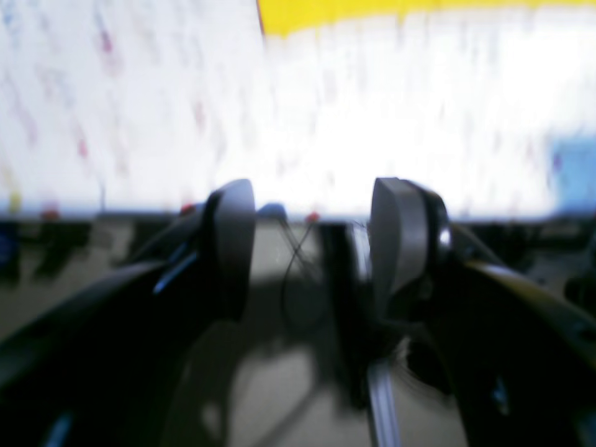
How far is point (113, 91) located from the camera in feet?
0.739

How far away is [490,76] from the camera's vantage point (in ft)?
0.837

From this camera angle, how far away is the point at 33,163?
0.712 ft

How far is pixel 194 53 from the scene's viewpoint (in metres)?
0.232

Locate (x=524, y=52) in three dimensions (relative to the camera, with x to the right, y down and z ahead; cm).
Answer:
(18.4, -13.9, 26.0)

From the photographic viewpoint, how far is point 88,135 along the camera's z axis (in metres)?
0.222

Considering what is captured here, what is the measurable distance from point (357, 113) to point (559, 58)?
7.21 inches

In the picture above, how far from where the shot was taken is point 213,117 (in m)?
0.231

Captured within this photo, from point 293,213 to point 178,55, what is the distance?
13.0 cm

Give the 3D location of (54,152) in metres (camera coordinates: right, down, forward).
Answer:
(-0.150, -0.044, 0.219)

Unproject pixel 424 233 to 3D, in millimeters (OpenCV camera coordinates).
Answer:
(31, 2, 79)

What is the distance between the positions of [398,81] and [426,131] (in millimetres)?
43

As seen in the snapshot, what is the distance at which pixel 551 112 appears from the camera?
25.7cm

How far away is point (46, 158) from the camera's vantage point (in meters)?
0.218

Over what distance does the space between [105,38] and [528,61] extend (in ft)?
1.022

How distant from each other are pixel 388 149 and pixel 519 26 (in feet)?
0.520

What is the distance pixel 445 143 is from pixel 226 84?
163mm

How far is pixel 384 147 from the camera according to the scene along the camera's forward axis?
24.2cm
